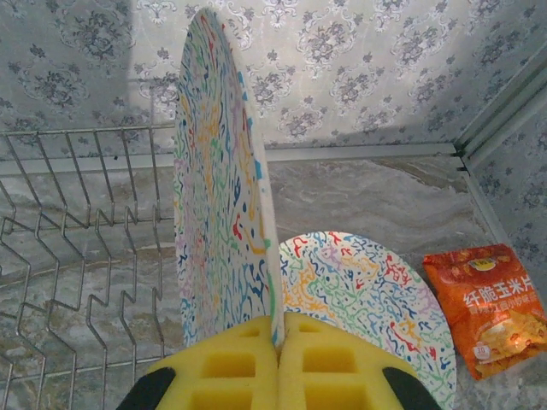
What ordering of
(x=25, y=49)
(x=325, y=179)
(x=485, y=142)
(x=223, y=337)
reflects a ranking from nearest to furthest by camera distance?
(x=223, y=337), (x=25, y=49), (x=325, y=179), (x=485, y=142)

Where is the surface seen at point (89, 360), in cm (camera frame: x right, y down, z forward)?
(-18.1, 15.1, 32.3)

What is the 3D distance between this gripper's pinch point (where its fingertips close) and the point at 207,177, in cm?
8.4

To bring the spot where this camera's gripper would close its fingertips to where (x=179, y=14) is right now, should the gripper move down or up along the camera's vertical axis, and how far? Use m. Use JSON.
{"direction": "up", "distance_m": 0.215}

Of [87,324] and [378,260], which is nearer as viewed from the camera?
[87,324]

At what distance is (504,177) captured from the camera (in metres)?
0.533

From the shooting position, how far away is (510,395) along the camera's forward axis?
36.8 cm

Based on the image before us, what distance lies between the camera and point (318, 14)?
336 mm

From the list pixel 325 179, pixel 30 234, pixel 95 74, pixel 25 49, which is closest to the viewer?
pixel 25 49

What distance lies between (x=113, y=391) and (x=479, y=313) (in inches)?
15.29

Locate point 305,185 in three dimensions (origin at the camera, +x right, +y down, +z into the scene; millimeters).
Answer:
(43, -27, 467)

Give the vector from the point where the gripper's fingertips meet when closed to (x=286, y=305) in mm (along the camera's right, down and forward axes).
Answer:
(13, 77, 282)

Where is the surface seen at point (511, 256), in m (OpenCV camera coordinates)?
(0.291, 0.063, 0.406)

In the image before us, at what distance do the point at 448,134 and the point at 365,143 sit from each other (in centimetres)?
14.9

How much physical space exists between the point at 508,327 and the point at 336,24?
0.376 meters

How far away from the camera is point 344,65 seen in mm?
397

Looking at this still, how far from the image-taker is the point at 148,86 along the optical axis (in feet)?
1.230

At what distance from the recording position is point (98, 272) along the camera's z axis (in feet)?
1.200

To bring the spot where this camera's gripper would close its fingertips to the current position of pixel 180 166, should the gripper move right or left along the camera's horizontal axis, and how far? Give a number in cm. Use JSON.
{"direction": "left", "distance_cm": 5.9}

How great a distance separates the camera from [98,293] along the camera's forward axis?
35.5 centimetres

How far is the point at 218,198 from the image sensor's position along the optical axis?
0.139m

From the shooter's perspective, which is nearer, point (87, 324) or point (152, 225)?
point (87, 324)

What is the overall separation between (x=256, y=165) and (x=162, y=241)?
0.338 meters

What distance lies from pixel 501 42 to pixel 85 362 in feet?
1.941

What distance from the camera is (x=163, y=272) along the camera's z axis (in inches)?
14.81

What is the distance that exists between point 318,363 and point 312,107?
0.414 metres

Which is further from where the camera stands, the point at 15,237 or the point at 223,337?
the point at 15,237
